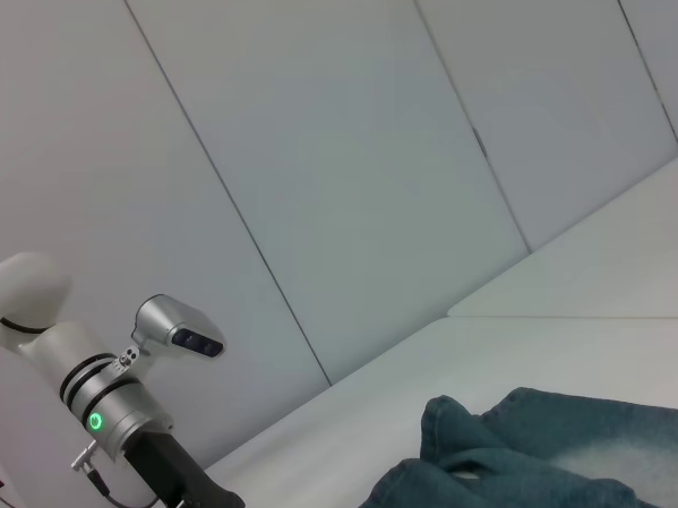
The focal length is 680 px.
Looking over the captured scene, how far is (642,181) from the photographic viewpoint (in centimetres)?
118.9

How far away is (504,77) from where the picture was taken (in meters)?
1.085

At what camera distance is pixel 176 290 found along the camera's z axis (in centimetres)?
90.4

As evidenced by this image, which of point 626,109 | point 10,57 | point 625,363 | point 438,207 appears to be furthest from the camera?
point 626,109

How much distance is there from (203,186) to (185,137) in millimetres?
67

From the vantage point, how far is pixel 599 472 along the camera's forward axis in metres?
0.472

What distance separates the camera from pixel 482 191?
1.072 metres

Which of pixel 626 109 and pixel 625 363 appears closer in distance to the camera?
pixel 625 363

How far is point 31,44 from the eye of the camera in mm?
844

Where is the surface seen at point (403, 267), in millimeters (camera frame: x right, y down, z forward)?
(97, 20, 1023)

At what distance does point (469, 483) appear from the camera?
50.8cm

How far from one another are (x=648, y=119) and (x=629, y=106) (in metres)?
0.045

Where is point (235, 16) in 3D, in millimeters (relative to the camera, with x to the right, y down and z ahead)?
(-138, -319, 933)

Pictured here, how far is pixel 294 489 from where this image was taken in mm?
694

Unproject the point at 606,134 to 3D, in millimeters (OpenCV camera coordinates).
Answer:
(452, -203, 1160)

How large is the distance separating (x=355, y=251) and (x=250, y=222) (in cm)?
16.1

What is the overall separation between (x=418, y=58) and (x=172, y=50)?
0.359 m

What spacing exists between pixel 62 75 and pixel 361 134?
1.309ft

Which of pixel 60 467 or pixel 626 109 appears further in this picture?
pixel 626 109

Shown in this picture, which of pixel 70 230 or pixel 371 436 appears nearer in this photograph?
pixel 371 436

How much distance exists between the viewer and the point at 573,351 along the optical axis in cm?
67.7

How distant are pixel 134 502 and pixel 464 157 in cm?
67.4

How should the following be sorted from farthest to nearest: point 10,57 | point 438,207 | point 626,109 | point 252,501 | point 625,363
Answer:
1. point 626,109
2. point 438,207
3. point 10,57
4. point 252,501
5. point 625,363
